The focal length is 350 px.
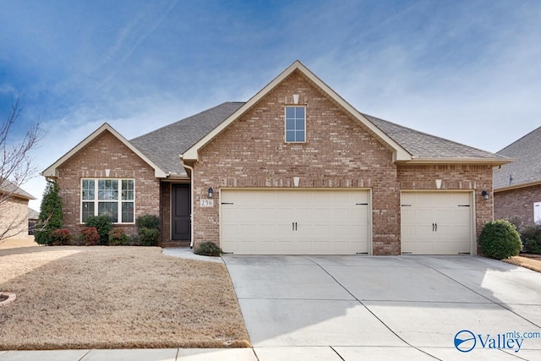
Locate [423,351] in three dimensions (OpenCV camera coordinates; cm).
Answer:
(233, 261, 542)

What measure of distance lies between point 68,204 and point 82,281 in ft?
28.8

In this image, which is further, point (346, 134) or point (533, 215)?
point (533, 215)

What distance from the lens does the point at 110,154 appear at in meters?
15.5

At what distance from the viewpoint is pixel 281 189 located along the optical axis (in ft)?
40.9

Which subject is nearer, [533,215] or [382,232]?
[382,232]

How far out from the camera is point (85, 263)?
30.2 ft

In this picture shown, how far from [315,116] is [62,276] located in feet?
29.2

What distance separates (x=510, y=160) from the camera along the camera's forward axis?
12.6m

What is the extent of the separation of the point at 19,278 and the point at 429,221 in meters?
12.5

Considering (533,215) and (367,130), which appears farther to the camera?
(533,215)

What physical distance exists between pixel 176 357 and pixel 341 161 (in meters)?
8.97

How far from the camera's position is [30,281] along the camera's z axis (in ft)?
25.3

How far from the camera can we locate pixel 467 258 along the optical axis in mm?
12273

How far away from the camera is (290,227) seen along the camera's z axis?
40.9 ft

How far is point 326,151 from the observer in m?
12.4

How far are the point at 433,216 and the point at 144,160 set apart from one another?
38.5 ft

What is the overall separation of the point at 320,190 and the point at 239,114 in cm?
388

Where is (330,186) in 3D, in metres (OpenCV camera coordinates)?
(2.10, 0.21, 12.34)

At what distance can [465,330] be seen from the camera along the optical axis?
6355 mm

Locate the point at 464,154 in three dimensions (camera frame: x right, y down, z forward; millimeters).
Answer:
(7088, -957, 12969)
